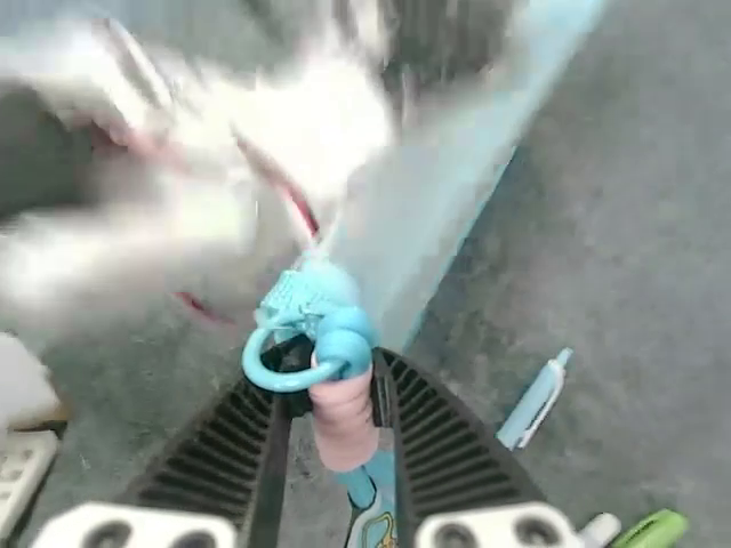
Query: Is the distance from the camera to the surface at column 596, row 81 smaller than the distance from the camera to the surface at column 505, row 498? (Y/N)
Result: N
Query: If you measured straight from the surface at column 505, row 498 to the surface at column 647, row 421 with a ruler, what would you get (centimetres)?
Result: approx 24.7 cm
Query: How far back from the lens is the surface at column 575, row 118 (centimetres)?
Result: I'd say 31.4 cm.
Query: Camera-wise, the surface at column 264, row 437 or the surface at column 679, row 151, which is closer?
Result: It looks like the surface at column 264, row 437 is nearer.
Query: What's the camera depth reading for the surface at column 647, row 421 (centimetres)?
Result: I'd estimate 28.8 cm.
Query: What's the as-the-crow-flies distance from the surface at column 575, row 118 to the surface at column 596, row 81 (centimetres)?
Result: That's roughly 3.1 cm.
